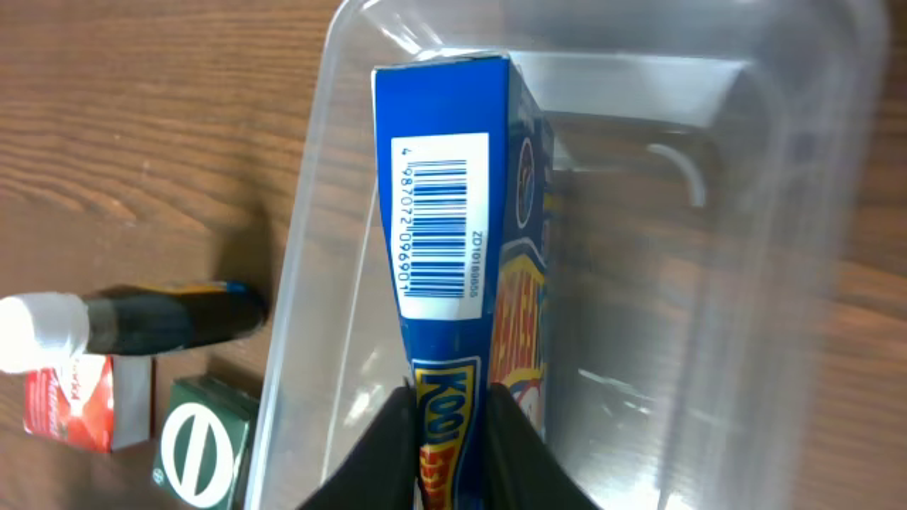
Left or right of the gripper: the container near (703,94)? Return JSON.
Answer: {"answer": "right"}
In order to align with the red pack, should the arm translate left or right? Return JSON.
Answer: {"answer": "left"}
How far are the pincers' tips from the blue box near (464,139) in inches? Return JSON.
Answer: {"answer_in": 2.2}
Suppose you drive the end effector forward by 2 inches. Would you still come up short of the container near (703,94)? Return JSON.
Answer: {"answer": true}
